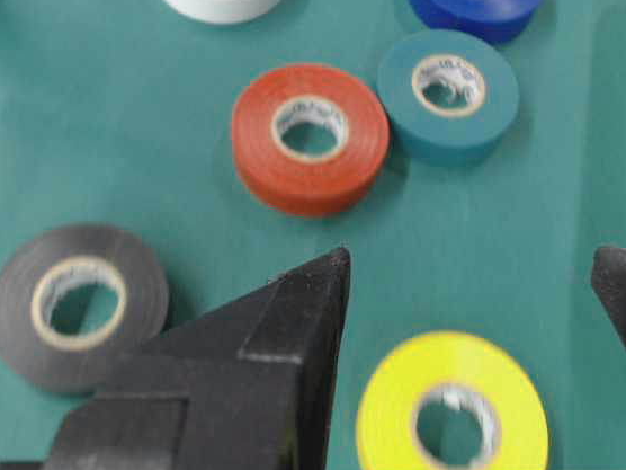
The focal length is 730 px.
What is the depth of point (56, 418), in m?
0.293
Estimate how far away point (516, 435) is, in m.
0.288
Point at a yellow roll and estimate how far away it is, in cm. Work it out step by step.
Position in the image: (498, 370)
Edges: (359, 404), (542, 404)
Size in the image = 542 − 359 = 183 px
Physical size ≈ 7.4 cm
Depth = focal length × physical size / size in the image = 730 × 7.4 / 183 = 29.5 cm
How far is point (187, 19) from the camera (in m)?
0.391
